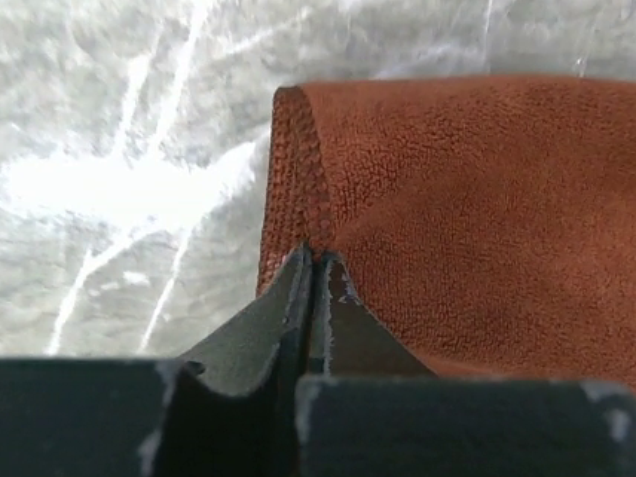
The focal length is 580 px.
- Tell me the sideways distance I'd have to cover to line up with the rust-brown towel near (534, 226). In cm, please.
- 7.3 cm to the right to line up with the rust-brown towel.
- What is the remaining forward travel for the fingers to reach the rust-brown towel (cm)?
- About 4.1 cm, forward only.
